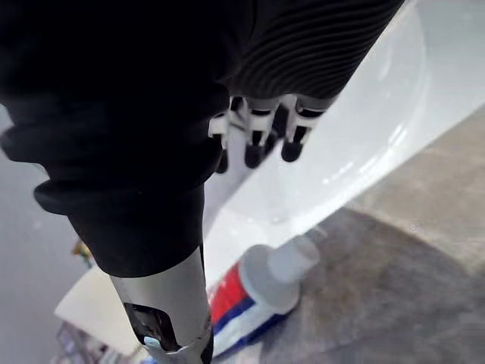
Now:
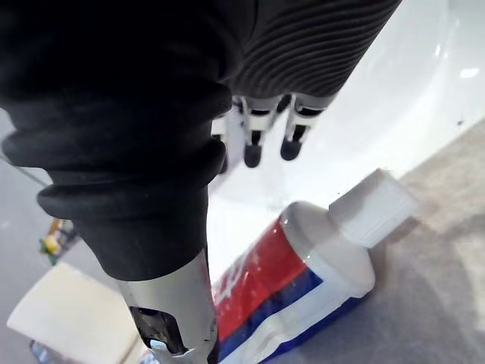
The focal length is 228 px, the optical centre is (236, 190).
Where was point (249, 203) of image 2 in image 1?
[255, 215]
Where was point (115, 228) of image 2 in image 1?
on the gripper
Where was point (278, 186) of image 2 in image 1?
[281, 202]
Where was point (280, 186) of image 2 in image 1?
[282, 201]
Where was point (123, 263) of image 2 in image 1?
on the gripper
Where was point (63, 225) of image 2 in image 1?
hidden
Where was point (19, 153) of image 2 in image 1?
on the gripper
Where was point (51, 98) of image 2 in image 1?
on the gripper
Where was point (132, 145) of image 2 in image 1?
on the gripper
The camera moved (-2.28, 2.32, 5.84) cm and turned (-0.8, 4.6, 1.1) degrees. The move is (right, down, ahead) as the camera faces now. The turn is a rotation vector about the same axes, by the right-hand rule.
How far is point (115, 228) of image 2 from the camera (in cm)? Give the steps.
Match in image 1: it moves with the camera, so can't triangulate
Estimated depth ≈ 6.2 cm
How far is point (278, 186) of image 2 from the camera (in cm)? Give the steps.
Match in image 1: (281, 202)
Lens distortion: small
Without the rotation = (281, 202) rotated by (0.8, -4.6, -1.1) degrees = (262, 198)
Parallax in x = 262 - 278 = -16 px
Pixels from centre = 262 - 236 = 26 px
Depth = (focal length · move right - pixels from centre · move ahead) / parallax = (228 · (-2.28) - 26 · 5.84) / (-16) = (-519.84 - 151.84) / (-16) = -671.68 / (-16) = 42.0 cm
